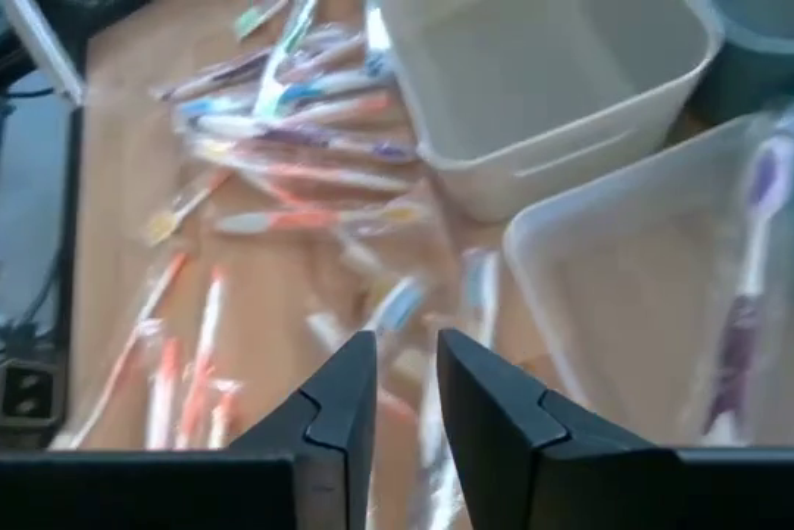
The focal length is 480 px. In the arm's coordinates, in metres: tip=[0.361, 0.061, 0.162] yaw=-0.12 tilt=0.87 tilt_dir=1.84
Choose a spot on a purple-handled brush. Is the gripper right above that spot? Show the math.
Purple-handled brush: at (772, 168)
Where the gripper would land: (518, 421)
Gap right in the image: about 0.117 m
Gap up in the image: about 0.085 m
Image right, in the arm's axes = (cos(yaw), sin(yaw)) = (cos(-0.12), sin(-0.12)) = (0.993, -0.120)
Image up, in the arm's axes = (-sin(yaw), cos(yaw)) = (0.120, 0.993)
Move = gap right * image right + gap up * image up = 0.117 * (0.993, -0.120) + 0.085 * (0.120, 0.993) = (0.126, 0.070) m
Goal = tip + move = (0.361, 0.061) + (0.126, 0.070) = (0.487, 0.131) m
Distance to move = sqrt(0.126^2 + 0.070^2) = 0.144 m
Lined up (within 0.02 m)? 0.144 >= 0.02, so no
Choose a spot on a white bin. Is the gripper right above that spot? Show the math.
White bin: at (546, 81)
Where the gripper would land: (518, 421)
Gap right in the image: about 0.043 m
Gap up in the image: about 0.210 m
Image right, in the arm's axes = (cos(yaw), sin(yaw)) = (cos(-0.12), sin(-0.12)) = (0.993, -0.120)
Image up, in the arm's axes = (-sin(yaw), cos(yaw)) = (0.120, 0.993)
Move = gap right * image right + gap up * image up = 0.043 * (0.993, -0.120) + 0.210 * (0.120, 0.993) = (0.068, 0.203) m
Goal = tip + move = (0.361, 0.061) + (0.068, 0.203) = (0.429, 0.264) m
Distance to move = sqrt(0.068^2 + 0.203^2) = 0.214 m
Lined up (within 0.02 m)? 0.214 >= 0.02, so no
